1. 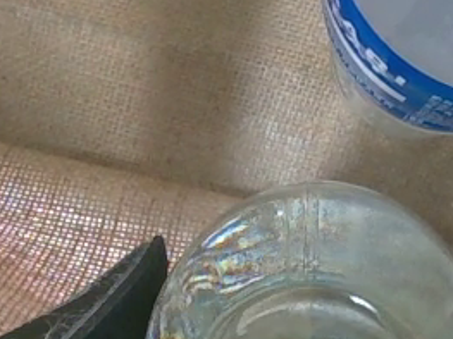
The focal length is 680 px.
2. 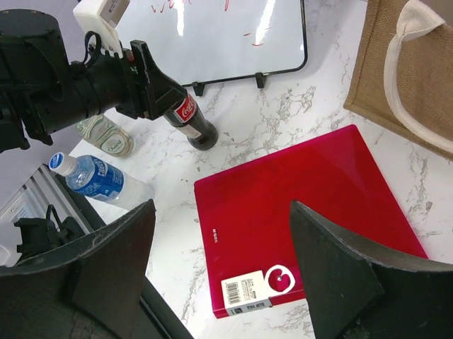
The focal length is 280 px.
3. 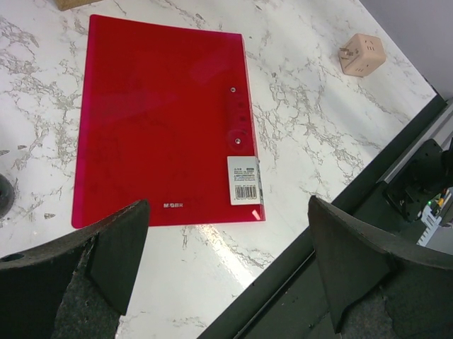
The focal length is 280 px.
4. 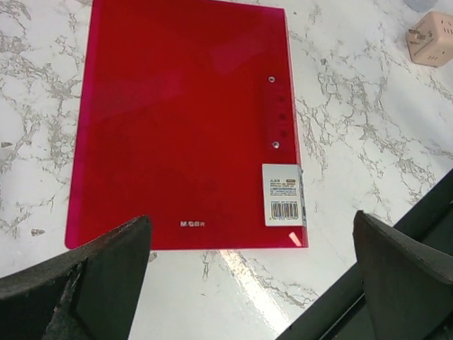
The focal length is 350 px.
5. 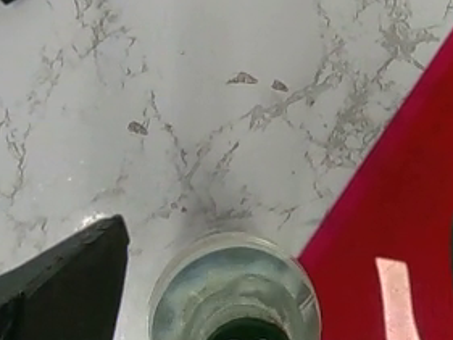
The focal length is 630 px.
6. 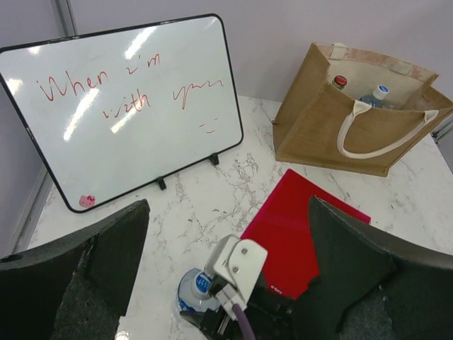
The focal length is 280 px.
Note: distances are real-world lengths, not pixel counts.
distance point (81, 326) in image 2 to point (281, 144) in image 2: 471 mm
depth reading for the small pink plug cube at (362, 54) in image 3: 497 mm
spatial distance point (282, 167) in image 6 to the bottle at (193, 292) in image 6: 465 mm
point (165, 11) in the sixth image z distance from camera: 643 mm
